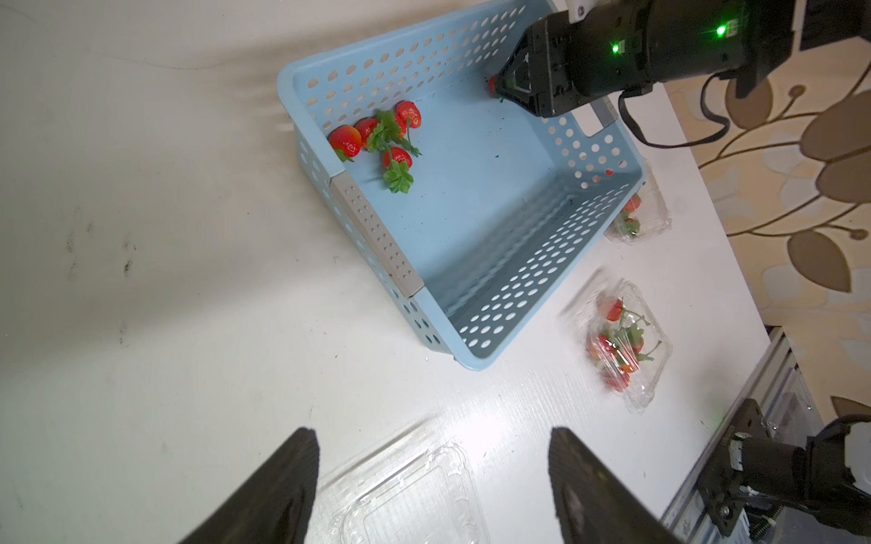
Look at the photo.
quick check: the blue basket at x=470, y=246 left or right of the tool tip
Right, I think.
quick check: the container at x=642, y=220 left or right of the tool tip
Right, I think.
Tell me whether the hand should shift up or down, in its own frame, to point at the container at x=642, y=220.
To aim directly at the container at x=642, y=220, the end effector must shift, in its own frame, down.
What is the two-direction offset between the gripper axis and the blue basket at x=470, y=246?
It's 36 millimetres to the right and 29 millimetres down.
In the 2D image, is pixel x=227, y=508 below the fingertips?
Yes.
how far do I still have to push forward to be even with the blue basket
About 218 millimetres.
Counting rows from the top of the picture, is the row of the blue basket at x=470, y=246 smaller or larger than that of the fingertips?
The row number is smaller for the blue basket at x=470, y=246.
